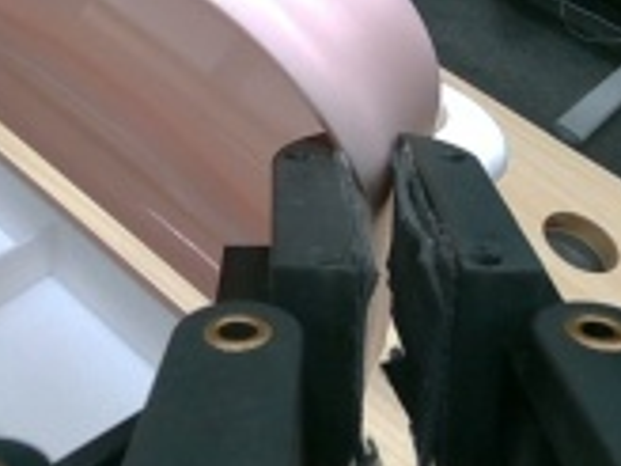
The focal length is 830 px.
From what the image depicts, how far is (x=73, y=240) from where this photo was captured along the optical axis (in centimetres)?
25.5

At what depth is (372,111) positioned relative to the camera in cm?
11.3

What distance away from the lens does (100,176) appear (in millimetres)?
250

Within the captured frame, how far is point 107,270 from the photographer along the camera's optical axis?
0.828 ft

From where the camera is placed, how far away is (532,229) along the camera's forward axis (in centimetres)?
51.2

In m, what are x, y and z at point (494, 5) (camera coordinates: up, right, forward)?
(0.567, 0.457, 2.012)

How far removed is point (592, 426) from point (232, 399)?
0.026 metres

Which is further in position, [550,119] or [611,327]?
[550,119]

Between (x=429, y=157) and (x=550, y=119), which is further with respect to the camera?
(x=550, y=119)

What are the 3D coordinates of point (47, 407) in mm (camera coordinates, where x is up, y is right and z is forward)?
(-50, -76, 243)

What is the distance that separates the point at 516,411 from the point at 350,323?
1.7 centimetres

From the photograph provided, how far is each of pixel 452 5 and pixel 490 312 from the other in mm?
1995

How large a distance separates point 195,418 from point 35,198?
215 millimetres

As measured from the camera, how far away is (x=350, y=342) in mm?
79

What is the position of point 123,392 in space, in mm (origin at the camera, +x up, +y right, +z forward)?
(-47, -56, 251)

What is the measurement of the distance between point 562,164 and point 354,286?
0.518 meters

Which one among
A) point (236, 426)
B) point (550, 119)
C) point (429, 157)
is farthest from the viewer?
point (550, 119)

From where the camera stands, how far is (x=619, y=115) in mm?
1804

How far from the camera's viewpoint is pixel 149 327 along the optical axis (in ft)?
0.824

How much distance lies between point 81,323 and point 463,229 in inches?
7.90

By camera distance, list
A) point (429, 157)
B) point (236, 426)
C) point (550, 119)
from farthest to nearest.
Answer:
point (550, 119) > point (429, 157) > point (236, 426)

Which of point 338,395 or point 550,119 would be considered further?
point 550,119

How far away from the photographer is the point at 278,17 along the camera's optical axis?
0.347ft
